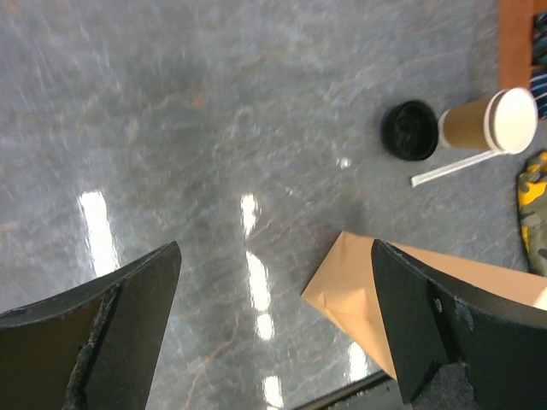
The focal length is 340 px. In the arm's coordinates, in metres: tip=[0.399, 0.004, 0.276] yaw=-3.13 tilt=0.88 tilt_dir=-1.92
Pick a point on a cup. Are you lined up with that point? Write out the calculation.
Cup: at (498, 123)
Spot straight below the gripper: (188, 207)
Gap right in the picture ≈ 0.394 m
Gap up in the picture ≈ 0.108 m
Picture right, in the arm's axes = (cos(yaw), sin(yaw)) = (cos(-3.13), sin(-3.13)) = (-1.000, -0.012)
Picture up, in the arm's axes = (-sin(yaw), cos(yaw)) = (0.012, -1.000)
Move = gap right × picture right + gap up × picture up = 0.394 × (-1.000, -0.012) + 0.108 × (0.012, -1.000) = (-0.393, -0.113) m
Goal = tip + move = (0.399, 0.004) + (-0.393, -0.113) = (0.006, -0.109) m
Distance to move = √((-0.393)² + (-0.113)²) = 0.409 m
Lined up (within 0.02 m)? 0.409 ≥ 0.02, so no
